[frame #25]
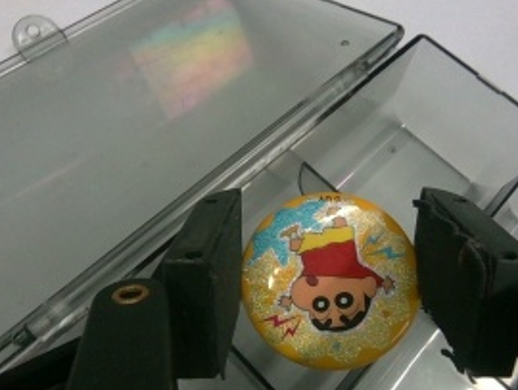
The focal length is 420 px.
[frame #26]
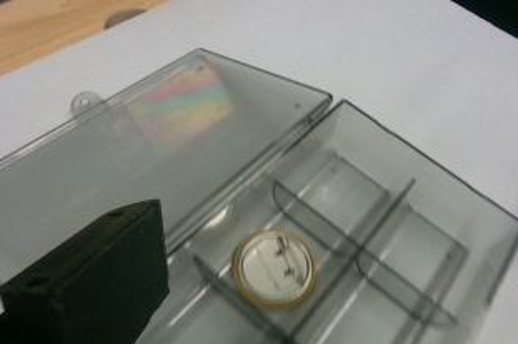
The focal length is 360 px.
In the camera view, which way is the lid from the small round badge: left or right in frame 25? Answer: left
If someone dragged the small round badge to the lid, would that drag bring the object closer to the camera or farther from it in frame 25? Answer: farther
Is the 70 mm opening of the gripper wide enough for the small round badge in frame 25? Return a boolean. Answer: true
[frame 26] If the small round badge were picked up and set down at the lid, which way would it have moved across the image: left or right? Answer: left
